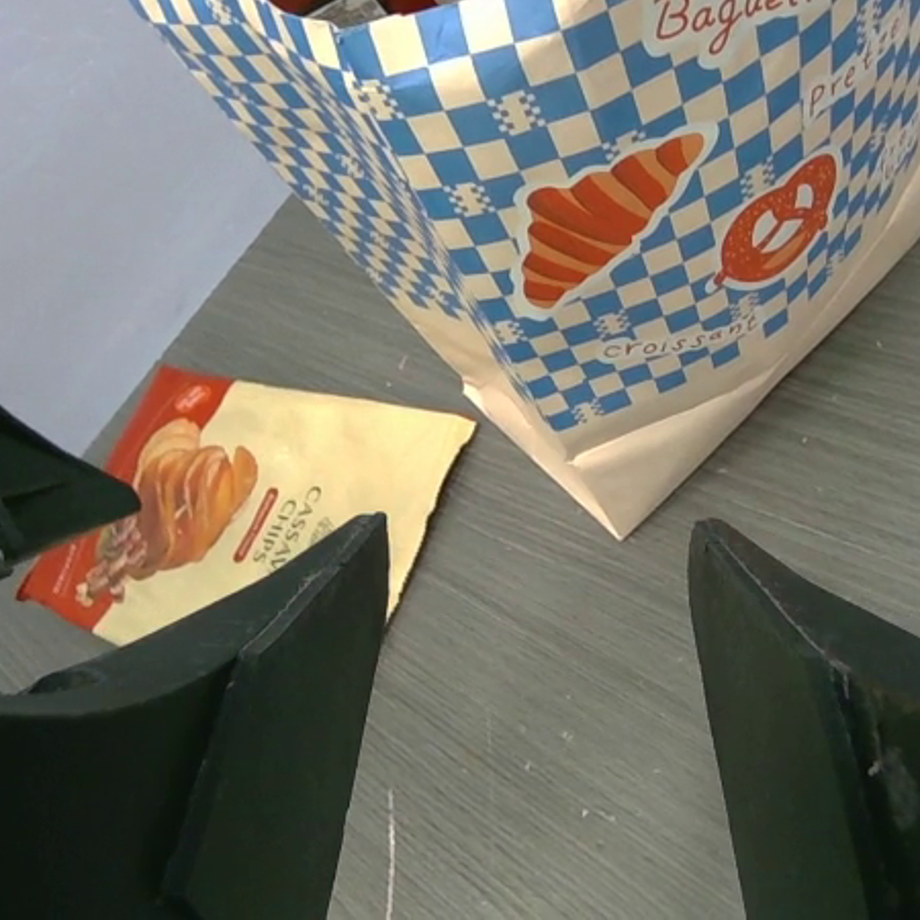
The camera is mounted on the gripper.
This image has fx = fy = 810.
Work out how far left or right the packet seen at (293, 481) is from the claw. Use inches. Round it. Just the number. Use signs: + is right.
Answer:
-6
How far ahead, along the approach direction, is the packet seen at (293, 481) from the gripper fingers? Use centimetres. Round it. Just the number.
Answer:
22
